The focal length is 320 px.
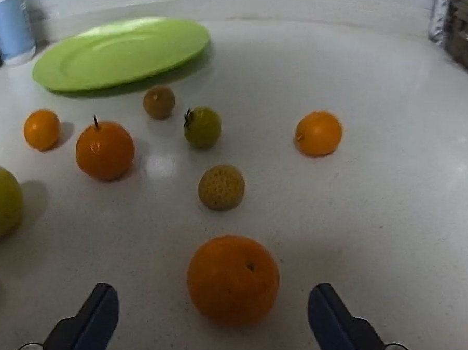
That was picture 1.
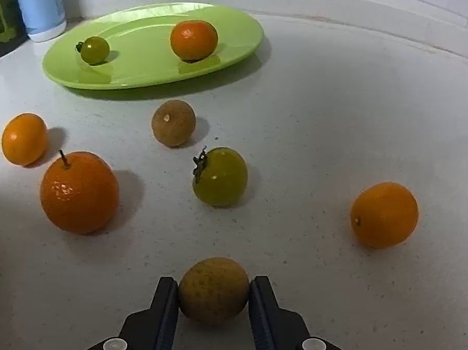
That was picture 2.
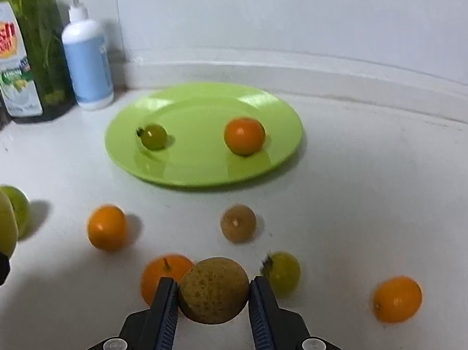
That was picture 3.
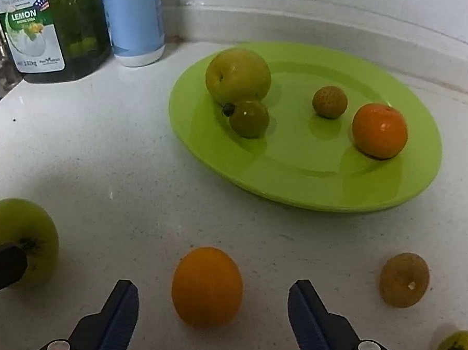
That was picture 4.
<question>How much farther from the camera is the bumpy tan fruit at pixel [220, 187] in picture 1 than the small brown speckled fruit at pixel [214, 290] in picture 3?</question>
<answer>71 millimetres</answer>
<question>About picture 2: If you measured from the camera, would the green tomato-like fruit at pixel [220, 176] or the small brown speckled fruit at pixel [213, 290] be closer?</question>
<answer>the small brown speckled fruit</answer>
